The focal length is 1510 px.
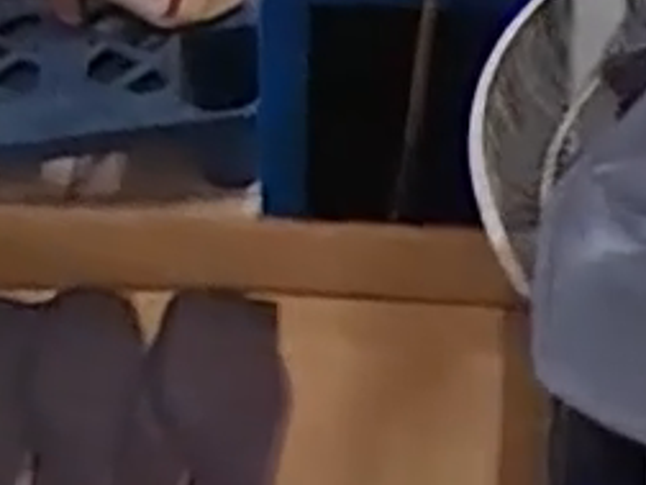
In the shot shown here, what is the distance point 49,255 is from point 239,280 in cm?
13.2

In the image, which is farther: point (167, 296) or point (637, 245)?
point (167, 296)

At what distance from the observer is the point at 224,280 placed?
1.009 m

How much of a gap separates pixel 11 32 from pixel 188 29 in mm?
283

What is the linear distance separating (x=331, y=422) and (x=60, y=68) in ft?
3.923

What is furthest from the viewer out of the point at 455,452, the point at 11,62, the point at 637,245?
the point at 11,62

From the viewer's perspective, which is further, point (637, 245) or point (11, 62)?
point (11, 62)

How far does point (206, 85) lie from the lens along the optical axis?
1931mm

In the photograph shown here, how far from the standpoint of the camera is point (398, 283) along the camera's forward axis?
3.208ft

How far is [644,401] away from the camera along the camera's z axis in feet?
1.749

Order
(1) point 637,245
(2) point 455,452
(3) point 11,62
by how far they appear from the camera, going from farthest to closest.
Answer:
(3) point 11,62
(2) point 455,452
(1) point 637,245

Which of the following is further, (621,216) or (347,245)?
(347,245)

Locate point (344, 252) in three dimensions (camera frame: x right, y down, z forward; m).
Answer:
(0.014, 0.007, 0.984)

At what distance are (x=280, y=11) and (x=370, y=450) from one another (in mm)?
400

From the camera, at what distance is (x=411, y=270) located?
3.183ft

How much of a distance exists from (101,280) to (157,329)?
0.068m

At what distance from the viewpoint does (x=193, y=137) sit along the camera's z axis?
189.8cm

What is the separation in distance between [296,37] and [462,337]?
35.4cm

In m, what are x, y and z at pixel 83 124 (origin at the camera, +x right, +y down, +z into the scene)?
(-0.307, -0.152, 1.962)

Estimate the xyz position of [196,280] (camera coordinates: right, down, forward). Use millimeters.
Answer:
(-85, 26, 1021)

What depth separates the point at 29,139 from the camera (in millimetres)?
1967

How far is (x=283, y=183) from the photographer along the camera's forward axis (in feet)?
4.276

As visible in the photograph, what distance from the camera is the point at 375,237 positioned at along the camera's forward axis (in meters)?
0.972
